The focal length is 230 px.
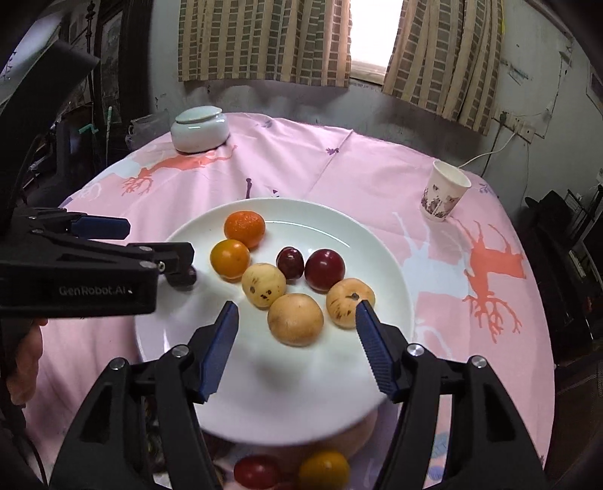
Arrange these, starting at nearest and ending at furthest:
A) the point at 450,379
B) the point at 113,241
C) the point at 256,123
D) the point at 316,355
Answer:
the point at 450,379 → the point at 316,355 → the point at 113,241 → the point at 256,123

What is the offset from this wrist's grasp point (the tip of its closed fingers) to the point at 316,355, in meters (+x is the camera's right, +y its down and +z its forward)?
(0.014, 0.057, 0.053)

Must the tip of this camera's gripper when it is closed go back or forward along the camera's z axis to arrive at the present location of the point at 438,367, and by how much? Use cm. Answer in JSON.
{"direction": "back", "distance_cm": 6.8}

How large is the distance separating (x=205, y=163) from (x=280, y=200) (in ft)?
0.750

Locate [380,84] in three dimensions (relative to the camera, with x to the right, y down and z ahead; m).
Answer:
(0.348, -0.692, 0.770)

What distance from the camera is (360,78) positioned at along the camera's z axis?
782 mm

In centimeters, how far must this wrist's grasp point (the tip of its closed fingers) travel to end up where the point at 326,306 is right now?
7.1

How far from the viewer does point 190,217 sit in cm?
29.3

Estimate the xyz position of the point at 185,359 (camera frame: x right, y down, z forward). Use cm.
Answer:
(-4.0, 4.0, 6.8)

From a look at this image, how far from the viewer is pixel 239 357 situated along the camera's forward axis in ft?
0.577

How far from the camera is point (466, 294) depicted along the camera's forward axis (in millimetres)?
228

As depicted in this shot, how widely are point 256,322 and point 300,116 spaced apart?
3.482ft

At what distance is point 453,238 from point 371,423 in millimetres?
286

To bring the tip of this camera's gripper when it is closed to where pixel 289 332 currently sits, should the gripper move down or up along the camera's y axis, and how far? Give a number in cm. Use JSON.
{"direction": "down", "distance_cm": 3.0}

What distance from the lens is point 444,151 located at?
84.2 cm

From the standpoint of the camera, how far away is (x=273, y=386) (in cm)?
16.1

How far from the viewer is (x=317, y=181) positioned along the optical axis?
382 mm

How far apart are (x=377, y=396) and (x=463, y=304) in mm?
169

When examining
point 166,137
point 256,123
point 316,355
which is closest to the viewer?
point 316,355

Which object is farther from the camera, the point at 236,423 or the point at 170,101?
the point at 170,101

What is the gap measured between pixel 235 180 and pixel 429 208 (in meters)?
0.322

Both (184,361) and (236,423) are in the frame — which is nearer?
(184,361)

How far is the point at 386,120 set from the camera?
0.872 m

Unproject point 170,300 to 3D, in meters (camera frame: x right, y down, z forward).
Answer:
(-0.126, 0.053, 0.198)

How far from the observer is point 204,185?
1.145 ft

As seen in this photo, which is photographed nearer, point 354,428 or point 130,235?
point 354,428

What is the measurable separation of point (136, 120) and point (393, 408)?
4.074 ft
